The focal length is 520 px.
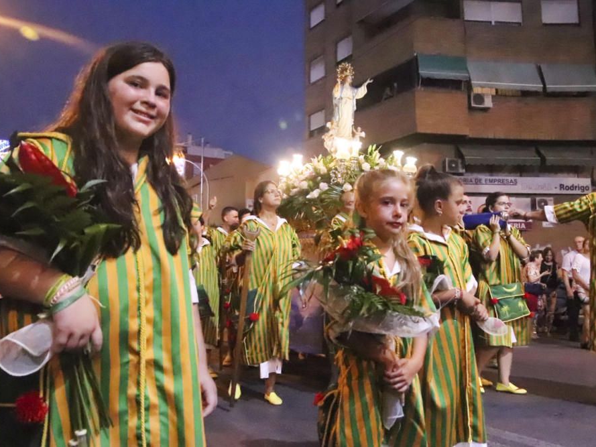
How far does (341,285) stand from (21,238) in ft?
4.20

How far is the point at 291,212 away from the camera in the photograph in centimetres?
606

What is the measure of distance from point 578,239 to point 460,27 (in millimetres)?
10609

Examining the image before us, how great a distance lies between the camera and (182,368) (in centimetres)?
150

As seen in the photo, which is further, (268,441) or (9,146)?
(268,441)

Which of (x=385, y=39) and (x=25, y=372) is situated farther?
(x=385, y=39)

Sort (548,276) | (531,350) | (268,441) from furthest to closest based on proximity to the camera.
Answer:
1. (548,276)
2. (531,350)
3. (268,441)

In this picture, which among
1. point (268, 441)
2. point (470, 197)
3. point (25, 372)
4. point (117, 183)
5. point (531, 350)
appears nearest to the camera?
point (25, 372)

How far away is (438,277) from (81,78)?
1.88 meters

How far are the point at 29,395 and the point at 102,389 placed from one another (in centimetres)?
18

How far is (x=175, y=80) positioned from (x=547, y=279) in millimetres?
10640

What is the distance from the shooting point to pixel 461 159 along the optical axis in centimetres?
1715

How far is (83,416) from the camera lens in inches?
52.2

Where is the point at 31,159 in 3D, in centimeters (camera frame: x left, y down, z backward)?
(64, -16, -126)

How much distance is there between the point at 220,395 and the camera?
5.46 meters

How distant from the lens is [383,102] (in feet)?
60.1

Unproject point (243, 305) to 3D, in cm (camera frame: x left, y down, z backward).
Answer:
(54, 80, -509)

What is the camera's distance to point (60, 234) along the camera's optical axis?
122cm

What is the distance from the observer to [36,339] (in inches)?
48.2

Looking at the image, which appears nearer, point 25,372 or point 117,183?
point 25,372

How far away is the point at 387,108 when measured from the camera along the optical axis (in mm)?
18104

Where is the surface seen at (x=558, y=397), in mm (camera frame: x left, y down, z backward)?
(-2661, 1771, -5284)

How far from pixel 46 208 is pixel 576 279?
8.87m
